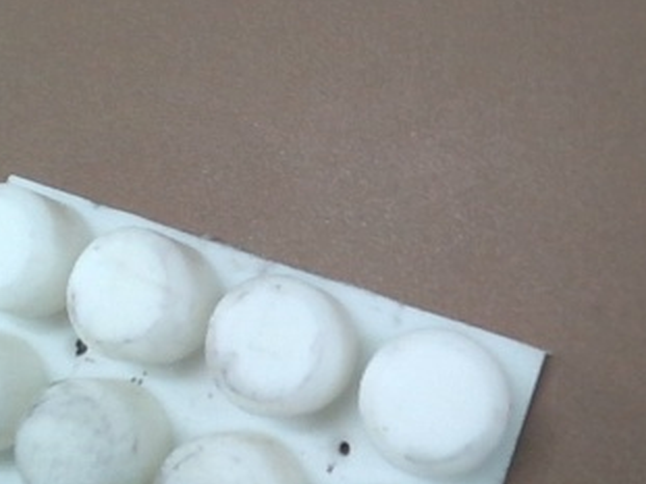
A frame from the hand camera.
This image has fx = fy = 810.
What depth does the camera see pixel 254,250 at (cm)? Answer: 17.8 centimetres or so.
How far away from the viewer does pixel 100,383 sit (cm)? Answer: Close to 16.1 centimetres.
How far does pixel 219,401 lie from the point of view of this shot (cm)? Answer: About 16.3 centimetres from the camera.
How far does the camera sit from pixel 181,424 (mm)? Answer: Somewhere near 164 millimetres.
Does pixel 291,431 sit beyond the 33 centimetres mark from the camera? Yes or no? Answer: no
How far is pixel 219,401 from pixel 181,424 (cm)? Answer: Straight line: 0.9 centimetres.
